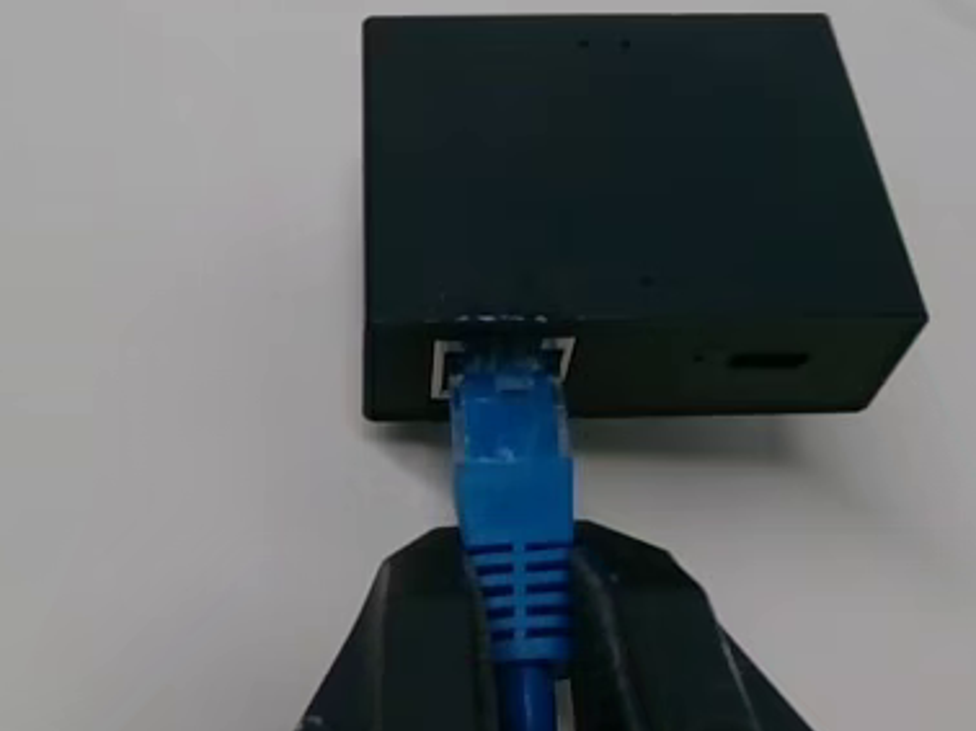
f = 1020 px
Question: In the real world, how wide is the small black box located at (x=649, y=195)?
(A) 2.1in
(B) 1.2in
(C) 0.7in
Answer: A

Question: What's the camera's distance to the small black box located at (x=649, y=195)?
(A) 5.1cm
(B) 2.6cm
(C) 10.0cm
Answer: C

